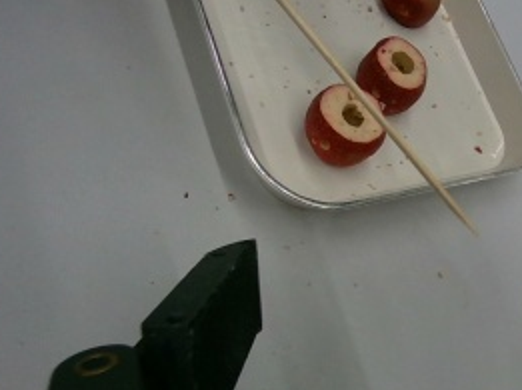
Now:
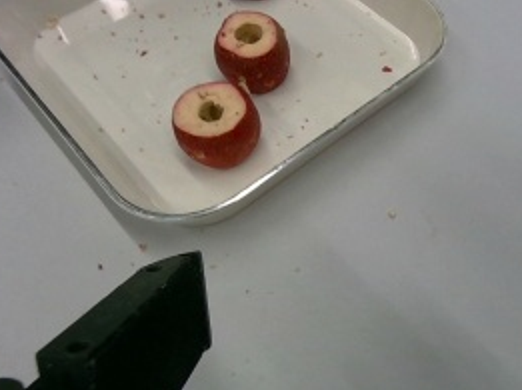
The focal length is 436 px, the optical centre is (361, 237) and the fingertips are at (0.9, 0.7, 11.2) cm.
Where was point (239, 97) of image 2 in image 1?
[379, 116]
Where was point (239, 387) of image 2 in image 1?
[275, 368]
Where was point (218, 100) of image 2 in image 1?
[361, 108]
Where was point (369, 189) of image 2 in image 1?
[431, 244]
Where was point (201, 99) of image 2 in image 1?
[348, 98]
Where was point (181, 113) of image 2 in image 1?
[328, 101]
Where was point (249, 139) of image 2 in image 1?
[369, 155]
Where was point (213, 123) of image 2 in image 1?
[352, 127]
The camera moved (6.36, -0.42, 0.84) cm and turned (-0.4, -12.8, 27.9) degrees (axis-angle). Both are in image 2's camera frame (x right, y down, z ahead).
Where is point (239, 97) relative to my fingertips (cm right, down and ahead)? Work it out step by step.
Match in image 1: (379, 116)
Lens distortion: small
Corrected for the turn = (379, 116) rotated by (0.4, 12.8, -27.9) degrees = (413, 93)
Disparity in x = 413 − 239 = 174 px
Pixels from centre = 413 − 361 = 52 px
Depth = (focal length × move right − pixels from centre × move ahead) / disparity = (436 × 6.36 − 52 × 0.84) / 174 = (2772.96 − 43.68) / 174 = 2729.28 / 174 = 15.7 cm
Right of the camera = (x − centre x) × depth / focal length = (239 − 361) × 15.7 / 436 = -4.4 cm
Down from the camera = (y − centre y) × depth / focal length = (97 − 237) × 15.7 / 436 = -5.0 cm
From the fingertips = (right, down, depth) − fingertips = (-4.4, -5.0, 15.7) − (0.9, 0.7, 11.2) = (-5.3, -5.7, 4.5) cm
Would closing now pinch that exact spot? no
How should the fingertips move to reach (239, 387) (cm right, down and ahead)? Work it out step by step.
Match in image 1: (275, 368)
Lens distortion: small
Corrected for the turn = (275, 368) rotated by (0.4, 12.8, -27.9) degrees = (440, 366)
Disparity in x = 440 − 239 = 201 px
Pixels from centre = 440 − 361 = 79 px
Depth = (focal length × move right − pixels from centre × move ahead) / disparity = (436 × 6.36 − 79 × 0.84) / 201 = (2772.96 − 66.36) / 201 = 2706.6 / 201 = 13.5 cm
Right of the camera = (x − centre x) × depth / focal length = (239 − 361) × 13.5 / 436 = -3.8 cm
Down from the camera = (y − centre y) × depth / focal length = (387 − 237) × 13.5 / 436 = 4.6 cm
From the fingertips = (right, down, depth) − fingertips = (-3.8, 4.6, 13.5) − (0.9, 0.7, 11.2) = (-4.7, 3.9, 2.3) cm
Would closing now pinch that exact spot? no
